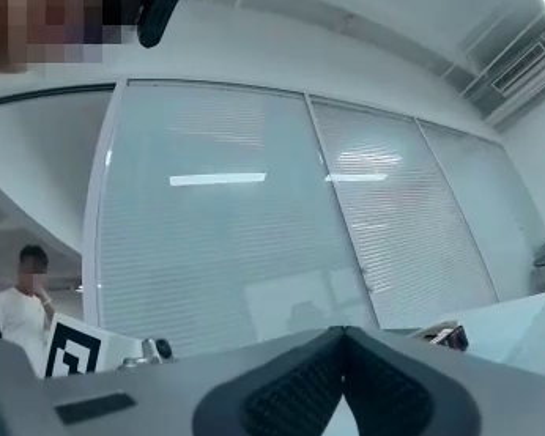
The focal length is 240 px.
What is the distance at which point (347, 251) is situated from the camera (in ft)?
3.621

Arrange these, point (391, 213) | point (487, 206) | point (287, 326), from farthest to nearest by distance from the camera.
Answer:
point (487, 206)
point (391, 213)
point (287, 326)

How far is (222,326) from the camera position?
0.861 m

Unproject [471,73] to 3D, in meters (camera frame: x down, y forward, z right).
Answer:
(-2.089, 2.200, 2.622)

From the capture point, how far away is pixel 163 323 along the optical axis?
82.2 centimetres

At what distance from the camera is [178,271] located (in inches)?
35.82

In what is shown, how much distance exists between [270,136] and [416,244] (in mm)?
1060

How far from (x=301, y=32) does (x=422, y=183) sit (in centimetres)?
181.1

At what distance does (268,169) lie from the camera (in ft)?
3.923

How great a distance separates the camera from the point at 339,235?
113.1 cm

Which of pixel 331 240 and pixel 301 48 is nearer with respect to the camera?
pixel 331 240

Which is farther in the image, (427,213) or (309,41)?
(309,41)

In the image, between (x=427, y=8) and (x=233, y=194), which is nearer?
(x=233, y=194)

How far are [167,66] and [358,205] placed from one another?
139.7cm

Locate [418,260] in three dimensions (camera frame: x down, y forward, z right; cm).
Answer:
(25.5, 117.4, 81.9)

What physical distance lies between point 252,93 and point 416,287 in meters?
1.494

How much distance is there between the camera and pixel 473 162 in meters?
1.849

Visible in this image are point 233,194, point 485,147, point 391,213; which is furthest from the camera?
point 485,147

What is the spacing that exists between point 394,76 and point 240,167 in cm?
209.9

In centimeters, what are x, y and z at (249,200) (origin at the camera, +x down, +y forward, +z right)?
(-7.8, 110.0, -10.4)

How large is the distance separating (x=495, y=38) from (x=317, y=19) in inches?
96.87

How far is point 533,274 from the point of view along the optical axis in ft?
4.602

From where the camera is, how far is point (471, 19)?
1636 mm
